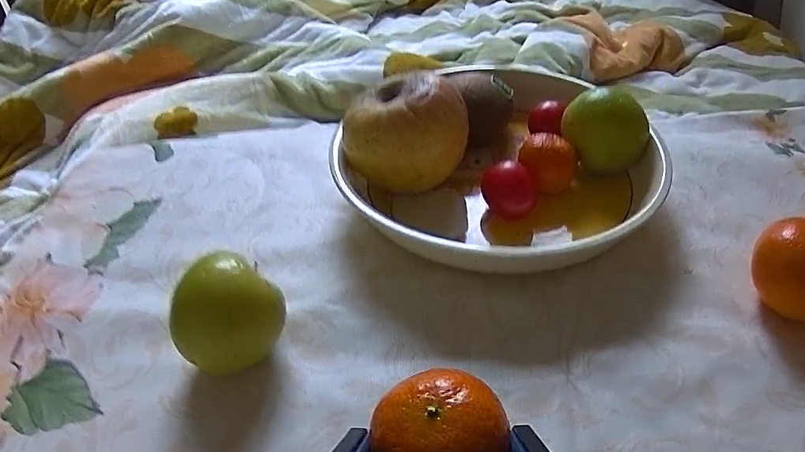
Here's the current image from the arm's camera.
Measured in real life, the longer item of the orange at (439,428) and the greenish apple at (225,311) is the greenish apple.
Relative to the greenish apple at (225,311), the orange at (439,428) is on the right in the image.
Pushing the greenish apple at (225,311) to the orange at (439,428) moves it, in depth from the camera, closer
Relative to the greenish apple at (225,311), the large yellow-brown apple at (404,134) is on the right in the image.
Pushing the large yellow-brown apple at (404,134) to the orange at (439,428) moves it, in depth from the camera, closer
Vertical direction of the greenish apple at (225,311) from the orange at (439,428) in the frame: up
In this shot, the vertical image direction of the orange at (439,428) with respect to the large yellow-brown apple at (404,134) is down.
